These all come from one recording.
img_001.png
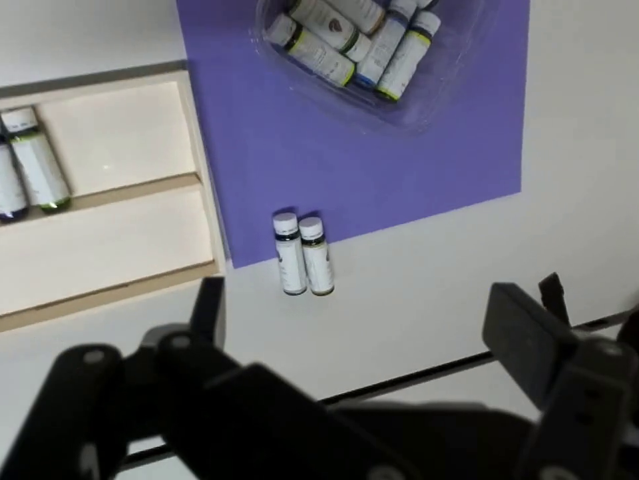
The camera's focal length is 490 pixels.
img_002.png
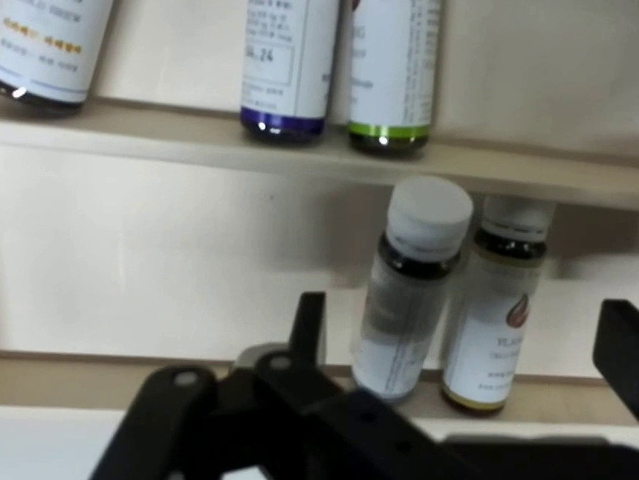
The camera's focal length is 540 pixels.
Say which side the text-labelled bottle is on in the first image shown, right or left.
left
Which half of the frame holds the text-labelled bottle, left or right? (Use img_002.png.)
right
